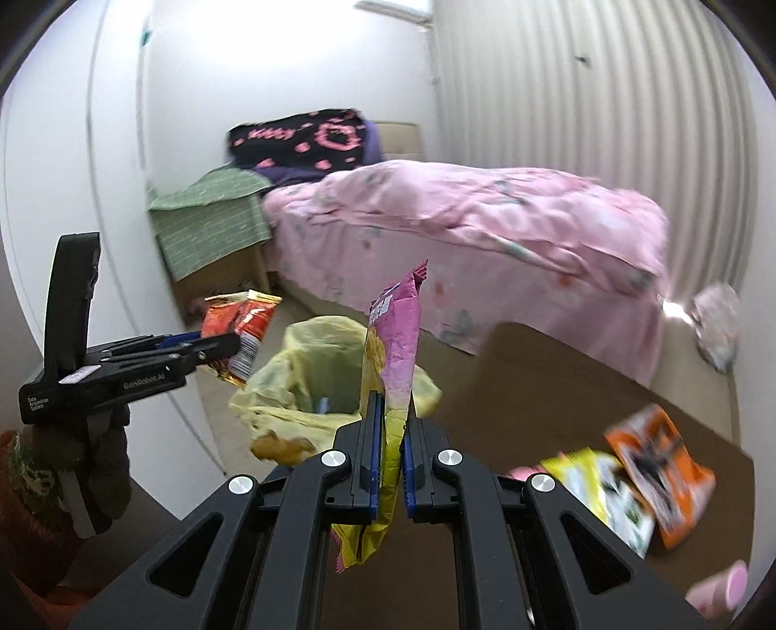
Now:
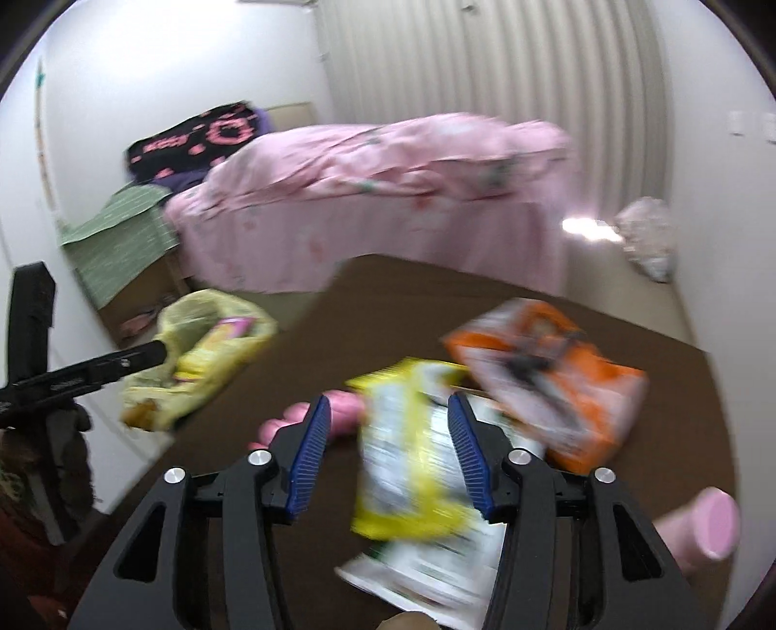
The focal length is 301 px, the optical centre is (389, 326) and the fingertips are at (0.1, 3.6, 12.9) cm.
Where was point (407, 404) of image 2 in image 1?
[588, 487]
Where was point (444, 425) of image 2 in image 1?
[611, 505]
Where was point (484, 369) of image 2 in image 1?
[628, 462]
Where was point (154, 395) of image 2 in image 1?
[302, 431]
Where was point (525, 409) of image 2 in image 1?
[648, 496]
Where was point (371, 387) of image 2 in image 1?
[561, 470]
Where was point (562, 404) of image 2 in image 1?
[667, 494]
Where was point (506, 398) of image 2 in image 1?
[638, 487]
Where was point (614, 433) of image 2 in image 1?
[693, 519]
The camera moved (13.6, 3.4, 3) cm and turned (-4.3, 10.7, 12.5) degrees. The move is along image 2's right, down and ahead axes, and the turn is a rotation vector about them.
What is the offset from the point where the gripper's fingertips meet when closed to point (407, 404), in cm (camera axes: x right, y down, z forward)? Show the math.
In image 1: (588, 487)
Lens distortion: too large to triangulate
Depth by eye ≈ 18.2 cm
Right of the camera ≈ 1.1 cm
Down from the camera ≈ 4.9 cm
From the fingertips = (right, down, depth) - fingertips = (1.1, 4.9, 18.2) - (0.1, 3.6, 12.9) = (1.0, 1.3, 5.3) cm
Between the fingers? no
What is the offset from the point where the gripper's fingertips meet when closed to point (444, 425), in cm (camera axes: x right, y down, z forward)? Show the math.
In image 1: (611, 505)
Lens distortion: too large to triangulate
Depth by eye ≈ 16.5 cm
Right of the camera ≈ 3.2 cm
Down from the camera ≈ 5.8 cm
From the fingertips = (right, down, depth) - fingertips = (3.2, 5.8, 16.5) - (0.1, 3.6, 12.9) = (3.1, 2.2, 3.6) cm
Between the fingers? no
